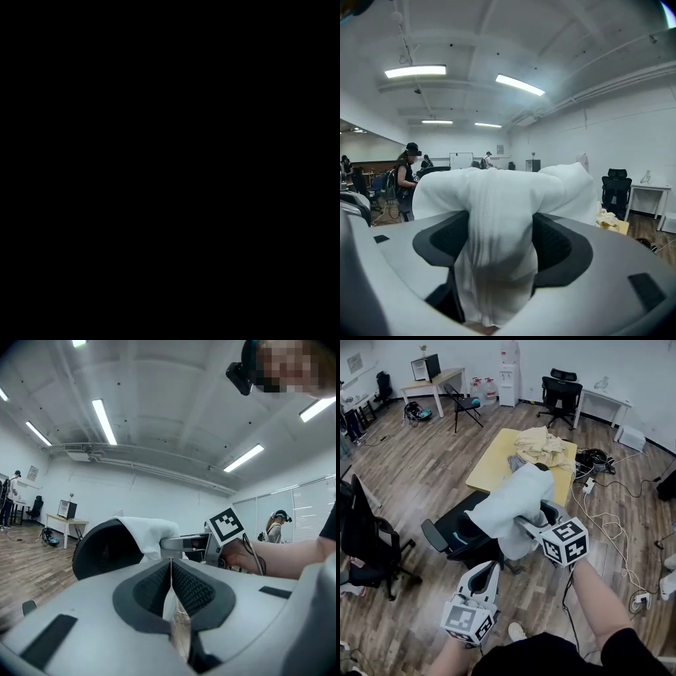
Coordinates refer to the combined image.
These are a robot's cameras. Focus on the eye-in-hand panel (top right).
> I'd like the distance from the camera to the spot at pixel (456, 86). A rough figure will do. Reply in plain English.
The camera is separated from the spot at pixel (456, 86) by 2.4m.
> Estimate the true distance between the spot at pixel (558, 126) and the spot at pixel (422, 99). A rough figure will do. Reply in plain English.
Taking depth into account, the spot at pixel (558, 126) and the spot at pixel (422, 99) are 5.2m apart.
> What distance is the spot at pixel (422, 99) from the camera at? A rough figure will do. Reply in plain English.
The estimated depth of the spot at pixel (422, 99) from the camera is 2.5m.
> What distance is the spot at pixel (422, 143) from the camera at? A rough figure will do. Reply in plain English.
The camera depth at the spot at pixel (422, 143) is 4.1m.
